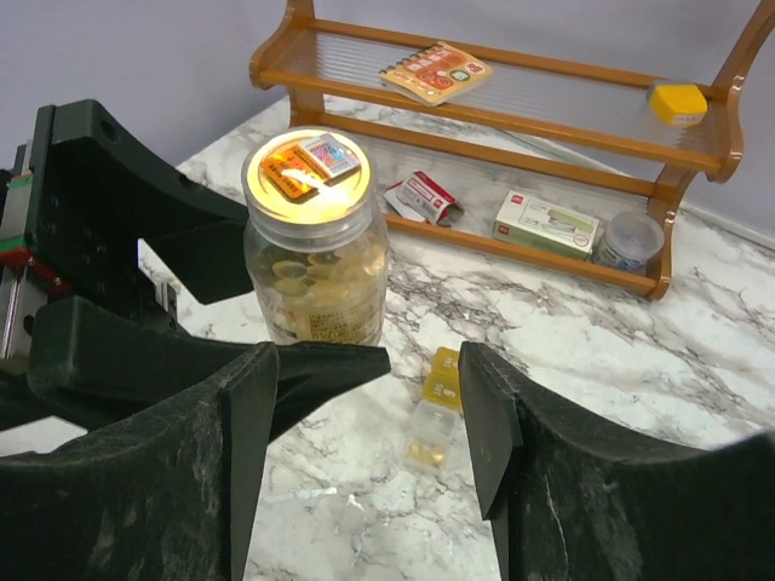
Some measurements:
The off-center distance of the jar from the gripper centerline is 14 millimeters left.
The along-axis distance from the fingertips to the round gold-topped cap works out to 25 millimeters.
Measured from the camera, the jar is 141 millimeters away.
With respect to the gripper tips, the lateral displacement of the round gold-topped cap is 8 millimeters left.
